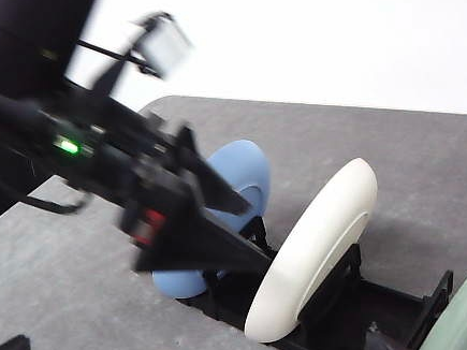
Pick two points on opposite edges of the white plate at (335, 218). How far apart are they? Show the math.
Real size: about 17.9 cm
Edges: (250, 338), (371, 169)
Apparent size = sqrt((371 - 250)^2 + (338 - 169)^2) = 208 px
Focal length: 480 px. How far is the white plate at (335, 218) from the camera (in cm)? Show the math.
Depth = focal length * real size / apparent size = 480 * 17.9 / 208 = 41.3 cm
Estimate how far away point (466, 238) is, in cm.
54.9
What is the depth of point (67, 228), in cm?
83.8
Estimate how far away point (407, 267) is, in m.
0.545
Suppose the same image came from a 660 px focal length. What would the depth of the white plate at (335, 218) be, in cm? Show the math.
Depth = focal length * real size / apparent size = 660 * 17.9 / 208 = 56.8 cm
